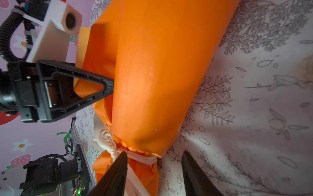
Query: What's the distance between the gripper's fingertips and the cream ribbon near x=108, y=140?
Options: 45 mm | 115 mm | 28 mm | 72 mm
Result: 72 mm
